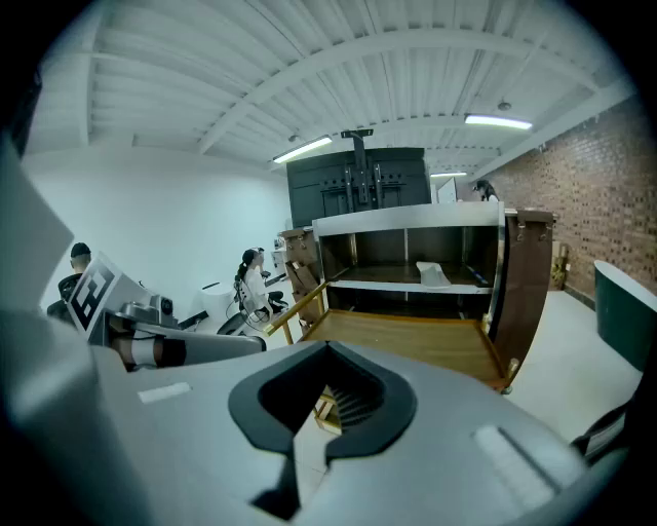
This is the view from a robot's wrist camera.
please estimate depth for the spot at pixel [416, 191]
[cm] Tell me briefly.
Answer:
Close to 112 centimeters.
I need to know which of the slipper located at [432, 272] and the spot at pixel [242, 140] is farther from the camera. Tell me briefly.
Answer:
Probably the spot at pixel [242, 140].
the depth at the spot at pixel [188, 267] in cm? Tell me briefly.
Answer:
Roughly 191 centimeters from the viewpoint.
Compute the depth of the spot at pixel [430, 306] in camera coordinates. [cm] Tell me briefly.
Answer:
Depth: 93 centimeters.
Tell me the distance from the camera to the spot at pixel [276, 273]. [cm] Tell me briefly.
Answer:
The camera is 349 centimeters from the spot at pixel [276, 273].
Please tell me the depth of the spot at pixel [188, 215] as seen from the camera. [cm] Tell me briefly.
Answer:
191 centimeters.
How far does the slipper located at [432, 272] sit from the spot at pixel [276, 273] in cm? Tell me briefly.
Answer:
~336 centimeters
